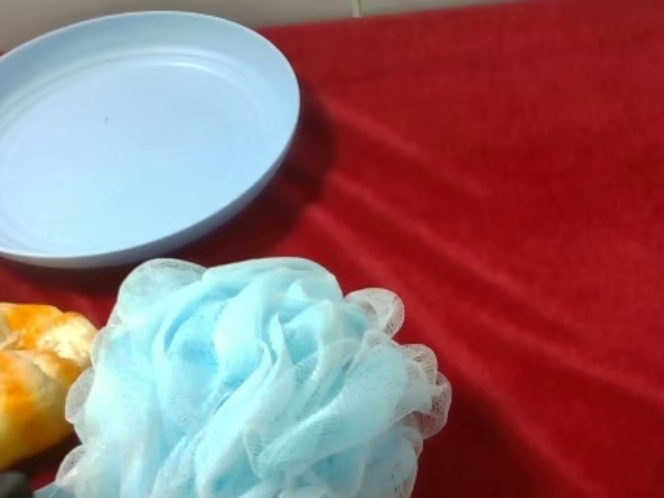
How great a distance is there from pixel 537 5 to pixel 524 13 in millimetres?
13

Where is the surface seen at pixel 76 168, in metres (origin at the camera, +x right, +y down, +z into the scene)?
(-0.155, -0.048, 0.588)

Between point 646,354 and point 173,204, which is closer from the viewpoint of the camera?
point 646,354

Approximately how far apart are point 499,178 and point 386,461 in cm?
23.3

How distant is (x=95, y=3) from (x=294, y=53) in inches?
6.40

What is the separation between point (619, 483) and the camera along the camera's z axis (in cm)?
40.5

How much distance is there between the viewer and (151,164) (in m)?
0.583

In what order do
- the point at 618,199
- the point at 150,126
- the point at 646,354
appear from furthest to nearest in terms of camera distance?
the point at 150,126 → the point at 618,199 → the point at 646,354

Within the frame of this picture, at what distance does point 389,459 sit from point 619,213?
0.744 feet

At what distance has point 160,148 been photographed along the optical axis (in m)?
0.593

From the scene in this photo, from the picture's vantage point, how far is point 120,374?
36.1 centimetres

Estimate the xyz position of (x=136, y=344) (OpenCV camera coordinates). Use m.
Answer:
(-0.074, 0.037, 0.363)

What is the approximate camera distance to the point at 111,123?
0.614m

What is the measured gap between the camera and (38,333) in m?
0.488

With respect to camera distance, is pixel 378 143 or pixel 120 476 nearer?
pixel 120 476

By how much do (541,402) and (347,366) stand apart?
0.128 meters

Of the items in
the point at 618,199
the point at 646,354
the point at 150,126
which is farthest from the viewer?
the point at 150,126

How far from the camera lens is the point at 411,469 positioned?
0.373 m

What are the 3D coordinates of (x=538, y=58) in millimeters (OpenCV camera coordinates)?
(134, -123, 616)

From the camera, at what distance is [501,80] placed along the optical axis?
0.606 meters

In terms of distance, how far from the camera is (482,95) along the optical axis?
59.7cm

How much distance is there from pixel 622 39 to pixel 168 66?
11.82 inches

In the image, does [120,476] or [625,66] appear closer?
[120,476]
